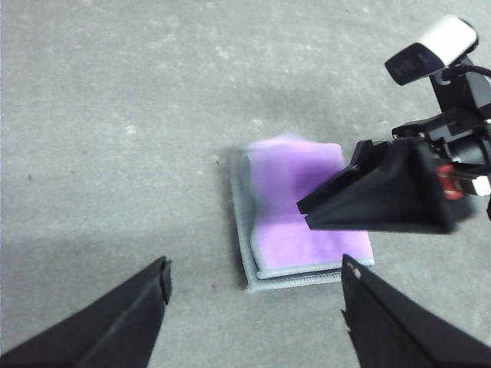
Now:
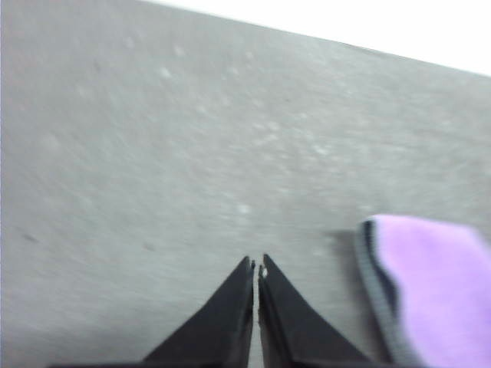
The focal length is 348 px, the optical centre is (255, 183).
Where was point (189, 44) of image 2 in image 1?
out of view
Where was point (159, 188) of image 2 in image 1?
[38, 110]
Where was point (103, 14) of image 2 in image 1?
out of view
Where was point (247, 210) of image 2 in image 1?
[133, 131]
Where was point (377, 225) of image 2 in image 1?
[246, 153]
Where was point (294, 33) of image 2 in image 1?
out of view
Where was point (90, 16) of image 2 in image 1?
out of view
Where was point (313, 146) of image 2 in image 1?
[214, 48]
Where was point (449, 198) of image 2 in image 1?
[339, 105]
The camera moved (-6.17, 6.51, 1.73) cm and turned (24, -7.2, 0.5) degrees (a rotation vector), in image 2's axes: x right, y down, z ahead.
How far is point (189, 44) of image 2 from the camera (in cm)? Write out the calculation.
Same point in image 1: out of view, so can't triangulate
Estimated depth: about 53.3 cm
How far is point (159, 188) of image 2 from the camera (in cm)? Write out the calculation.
Same point in image 1: (38, 110)
Lens distortion: small
With the camera's turn undone = (38, 110) rotated by (-24, 7.2, -0.5) degrees = (95, 260)
Disparity in y = 260 - 188 = 72 px
Pixels from centre = 260 - 183 = 77 px
Depth = (focal length * move down - pixels from centre * move ahead) / disparity = (348 * 6.51 - 77 * 1.73) / 72 = (2265.48 - 133.21) / 72 = 2132.27 / 72 = 29.6 cm
